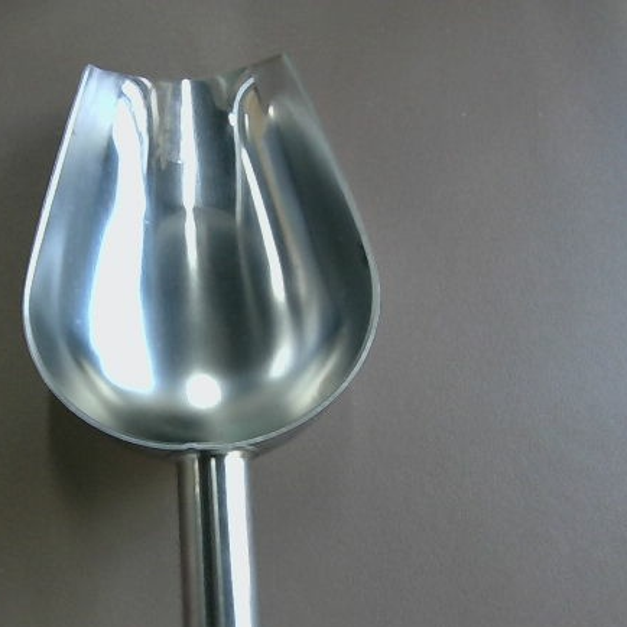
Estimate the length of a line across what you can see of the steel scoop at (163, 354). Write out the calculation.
Actual span ≈ 8.5 cm
Edge pixels: (23, 318), (332, 399)
Span in pixels = sqrt((332 - 23)^2 + (399 - 318)^2) = 319 px
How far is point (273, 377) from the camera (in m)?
0.189
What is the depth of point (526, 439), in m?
0.211
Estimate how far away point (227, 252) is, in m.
0.207
